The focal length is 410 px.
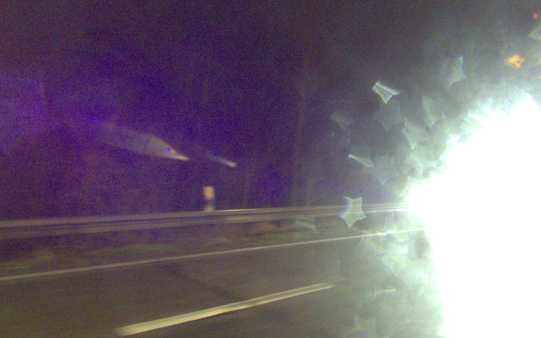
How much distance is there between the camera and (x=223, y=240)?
9.12 metres

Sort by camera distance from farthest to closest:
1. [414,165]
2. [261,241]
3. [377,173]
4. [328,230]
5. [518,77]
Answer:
[518,77] → [414,165] → [377,173] → [328,230] → [261,241]

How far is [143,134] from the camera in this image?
1734cm

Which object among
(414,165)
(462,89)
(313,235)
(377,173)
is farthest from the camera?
(414,165)

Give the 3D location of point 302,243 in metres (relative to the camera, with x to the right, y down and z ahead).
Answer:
(0.80, 1.73, 9.82)

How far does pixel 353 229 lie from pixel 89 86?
16236 mm

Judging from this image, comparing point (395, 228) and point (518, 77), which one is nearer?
point (395, 228)

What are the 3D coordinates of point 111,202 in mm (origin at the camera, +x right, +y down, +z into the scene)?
(-4094, 853, 11096)

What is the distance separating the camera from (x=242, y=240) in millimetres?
9431

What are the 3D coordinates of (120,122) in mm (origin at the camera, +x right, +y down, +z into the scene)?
(-5711, -1729, 16452)

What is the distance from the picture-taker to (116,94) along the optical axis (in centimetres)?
1786

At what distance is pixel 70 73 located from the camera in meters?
18.3

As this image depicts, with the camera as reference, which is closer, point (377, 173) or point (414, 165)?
point (377, 173)

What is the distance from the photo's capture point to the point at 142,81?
54.9 feet

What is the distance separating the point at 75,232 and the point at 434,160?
63.6 ft

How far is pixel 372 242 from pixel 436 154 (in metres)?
16.6

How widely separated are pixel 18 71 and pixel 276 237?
778 cm

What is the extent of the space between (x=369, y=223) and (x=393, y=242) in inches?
121

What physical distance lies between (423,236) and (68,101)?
16055mm

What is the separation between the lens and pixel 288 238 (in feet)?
32.2

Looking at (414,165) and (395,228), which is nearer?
(395,228)

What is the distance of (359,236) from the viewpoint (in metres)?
11.0

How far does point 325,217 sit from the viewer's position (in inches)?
525
